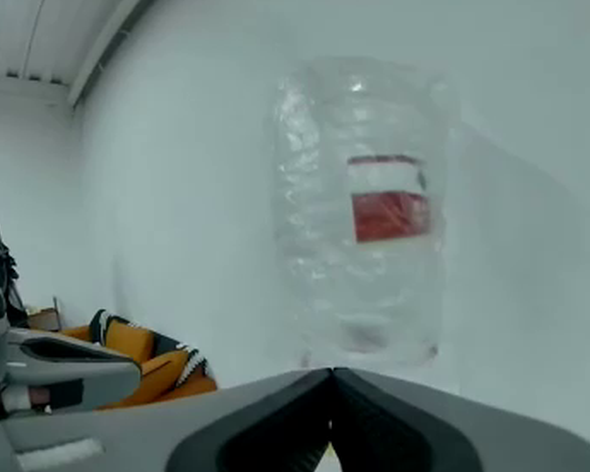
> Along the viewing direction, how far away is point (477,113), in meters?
0.409 meters
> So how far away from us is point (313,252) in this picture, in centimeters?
31.4 centimeters
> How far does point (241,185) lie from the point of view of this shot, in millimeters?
794 millimeters
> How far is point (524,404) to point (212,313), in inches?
39.3 inches
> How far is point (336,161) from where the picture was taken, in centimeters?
28.8 centimeters
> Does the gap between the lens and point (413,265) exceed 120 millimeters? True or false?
true
